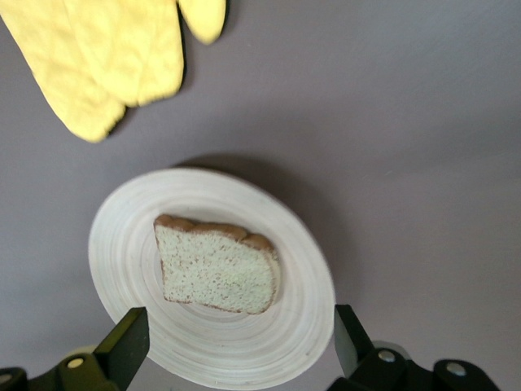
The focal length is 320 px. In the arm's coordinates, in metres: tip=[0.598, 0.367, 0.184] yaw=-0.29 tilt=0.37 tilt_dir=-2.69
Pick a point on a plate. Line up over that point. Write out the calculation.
Plate: pixel (122, 244)
Spot straight below the gripper: (299, 190)
Error right in the image: about -0.201 m
Error up in the image: about -0.069 m
Image right, in the arm's axes = (cos(yaw), sin(yaw)) = (cos(-0.29), sin(-0.29)) = (0.958, -0.286)
Image up, in the arm's axes = (-sin(yaw), cos(yaw)) = (0.286, 0.958)
Move = error right * image right + error up * image up = -0.201 * (0.958, -0.286) + (-0.069) * (0.286, 0.958) = (-0.212, -0.009) m
New position = tip + move = (0.598, 0.367) + (-0.212, -0.009) = (0.386, 0.358) m
Distance to move = sqrt((-0.212)^2 + (-0.009)^2) = 0.212 m
Lined up already (within 0.02 m)? 0.212 >= 0.02, so no
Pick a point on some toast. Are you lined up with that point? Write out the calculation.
Toast: pixel (216, 266)
Spot straight below the gripper: (299, 190)
Error right in the image: about -0.087 m
Error up in the image: about -0.086 m
Image right, in the arm's axes = (cos(yaw), sin(yaw)) = (cos(-0.29), sin(-0.29)) = (0.958, -0.286)
Image up, in the arm's axes = (-sin(yaw), cos(yaw)) = (0.286, 0.958)
Move = error right * image right + error up * image up = -0.087 * (0.958, -0.286) + (-0.086) * (0.286, 0.958) = (-0.108, -0.058) m
New position = tip + move = (0.598, 0.367) + (-0.108, -0.058) = (0.490, 0.309) m
Distance to move = sqrt((-0.108)^2 + (-0.058)^2) = 0.123 m
Lined up (within 0.02 m)? 0.123 >= 0.02, so no
